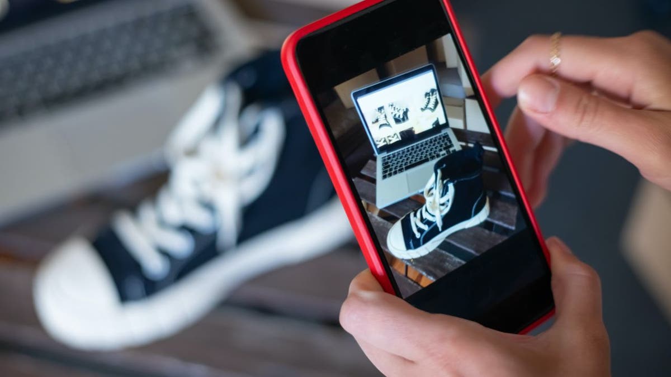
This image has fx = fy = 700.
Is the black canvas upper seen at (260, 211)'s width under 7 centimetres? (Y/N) N.
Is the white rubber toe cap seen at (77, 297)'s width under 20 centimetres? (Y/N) Y.
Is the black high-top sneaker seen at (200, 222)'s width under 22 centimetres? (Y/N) Y.
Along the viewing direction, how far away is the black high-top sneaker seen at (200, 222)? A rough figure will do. 49 centimetres.
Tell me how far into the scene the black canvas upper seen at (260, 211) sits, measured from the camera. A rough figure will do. 50 centimetres.
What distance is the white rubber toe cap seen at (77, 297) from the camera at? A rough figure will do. 48 centimetres.
